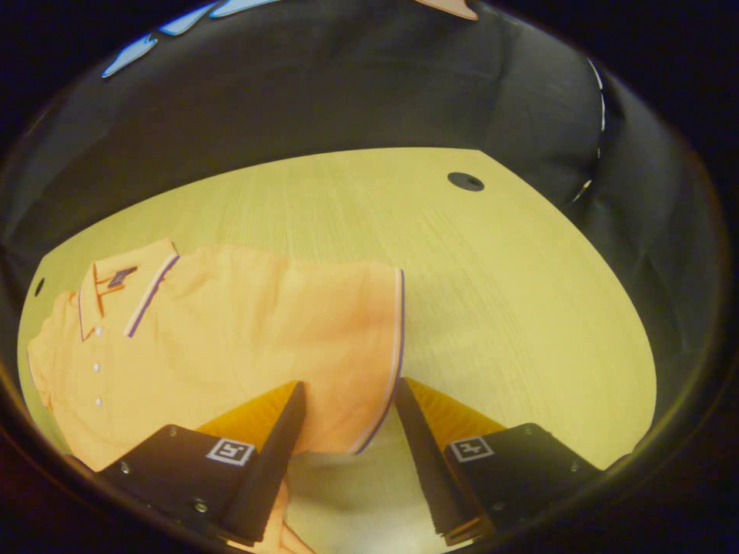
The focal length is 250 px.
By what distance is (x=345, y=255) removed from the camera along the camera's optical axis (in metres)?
0.215

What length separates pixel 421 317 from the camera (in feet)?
0.572

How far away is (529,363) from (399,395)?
0.103 metres

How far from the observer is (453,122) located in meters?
0.421

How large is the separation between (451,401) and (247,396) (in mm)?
132

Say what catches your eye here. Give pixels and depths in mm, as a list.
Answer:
- pale wooden table (510, 292): 191 mm
- orange polo shirt (218, 338): 164 mm

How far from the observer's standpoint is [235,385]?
142mm

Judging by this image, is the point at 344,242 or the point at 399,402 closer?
the point at 399,402

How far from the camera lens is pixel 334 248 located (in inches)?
8.74

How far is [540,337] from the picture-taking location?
0.160m

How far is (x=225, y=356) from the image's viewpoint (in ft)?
0.512

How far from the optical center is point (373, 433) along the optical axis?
0.123m

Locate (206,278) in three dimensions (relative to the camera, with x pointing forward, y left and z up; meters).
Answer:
(0.199, 0.155, -0.001)

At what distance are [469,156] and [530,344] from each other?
420mm

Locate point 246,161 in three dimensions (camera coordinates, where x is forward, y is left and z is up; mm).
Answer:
(378, 227, 251)

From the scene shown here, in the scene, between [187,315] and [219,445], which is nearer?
[219,445]

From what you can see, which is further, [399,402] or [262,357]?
[262,357]

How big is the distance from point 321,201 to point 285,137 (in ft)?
0.743
